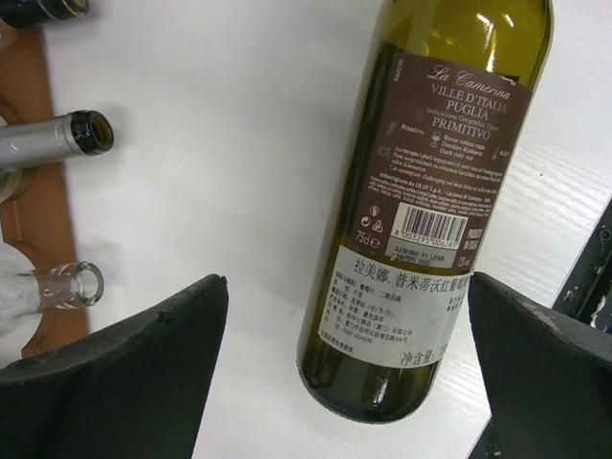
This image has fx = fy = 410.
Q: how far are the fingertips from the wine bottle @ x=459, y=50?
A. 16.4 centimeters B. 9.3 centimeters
B
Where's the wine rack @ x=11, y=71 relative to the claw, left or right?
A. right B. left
B
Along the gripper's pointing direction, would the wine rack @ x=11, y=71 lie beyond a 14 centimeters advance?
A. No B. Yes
B
